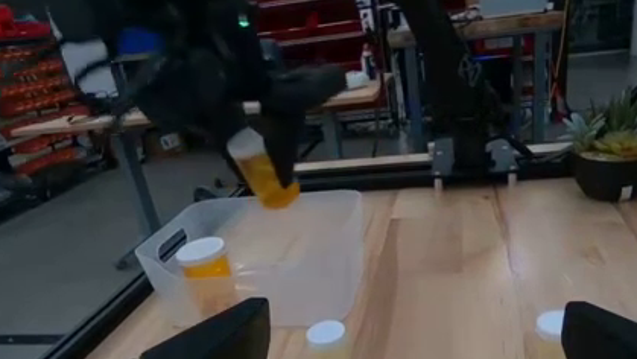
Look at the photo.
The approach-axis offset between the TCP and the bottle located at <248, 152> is 0.306 metres.
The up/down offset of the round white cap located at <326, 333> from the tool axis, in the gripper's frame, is 0.114 metres down.
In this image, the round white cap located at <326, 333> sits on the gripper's left.
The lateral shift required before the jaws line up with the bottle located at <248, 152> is 0.120 metres to the left.
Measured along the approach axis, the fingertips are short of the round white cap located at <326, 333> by 0.190 metres.
